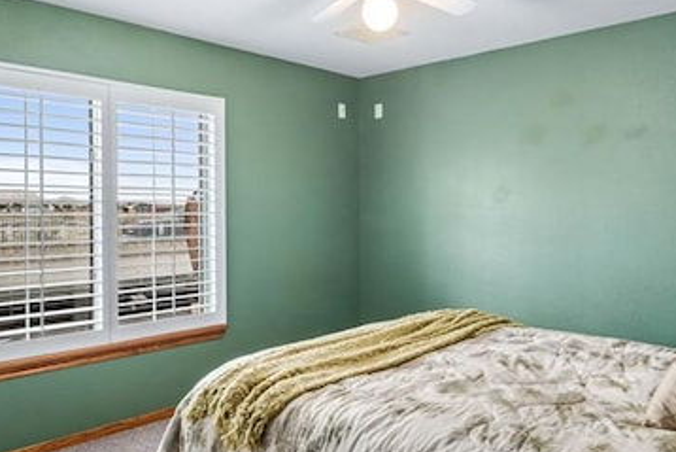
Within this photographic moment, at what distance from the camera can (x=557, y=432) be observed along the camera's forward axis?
1632 millimetres

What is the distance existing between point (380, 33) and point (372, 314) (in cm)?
276

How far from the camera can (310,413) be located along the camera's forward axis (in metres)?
1.89

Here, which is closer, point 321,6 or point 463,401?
point 463,401

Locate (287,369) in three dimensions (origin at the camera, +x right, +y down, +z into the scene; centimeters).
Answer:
(-18, 53, 219)

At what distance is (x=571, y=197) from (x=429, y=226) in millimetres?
1167

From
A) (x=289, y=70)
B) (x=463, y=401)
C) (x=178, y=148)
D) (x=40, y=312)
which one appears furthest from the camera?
(x=289, y=70)

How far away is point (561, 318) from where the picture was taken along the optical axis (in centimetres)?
406

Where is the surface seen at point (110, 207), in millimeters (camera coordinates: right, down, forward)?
(-1366, -107, 3668)

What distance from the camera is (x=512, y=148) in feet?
14.2

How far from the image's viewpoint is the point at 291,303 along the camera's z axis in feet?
15.6

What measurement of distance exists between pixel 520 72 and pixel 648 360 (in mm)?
2521

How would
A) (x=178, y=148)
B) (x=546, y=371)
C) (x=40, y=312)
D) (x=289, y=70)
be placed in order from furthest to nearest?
(x=289, y=70) → (x=178, y=148) → (x=40, y=312) → (x=546, y=371)

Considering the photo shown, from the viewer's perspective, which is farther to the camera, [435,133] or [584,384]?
[435,133]

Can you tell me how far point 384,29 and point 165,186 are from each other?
6.21 ft

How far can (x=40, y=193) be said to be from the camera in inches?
133

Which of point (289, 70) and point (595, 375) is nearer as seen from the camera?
point (595, 375)

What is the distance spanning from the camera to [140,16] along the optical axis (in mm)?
3713

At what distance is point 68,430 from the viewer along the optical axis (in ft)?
11.5

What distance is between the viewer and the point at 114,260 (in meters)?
3.68

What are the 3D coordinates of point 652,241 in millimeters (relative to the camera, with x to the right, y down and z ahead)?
(1958, 98, 3661)

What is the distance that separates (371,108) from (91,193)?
2536mm

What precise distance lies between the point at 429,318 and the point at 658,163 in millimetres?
1804
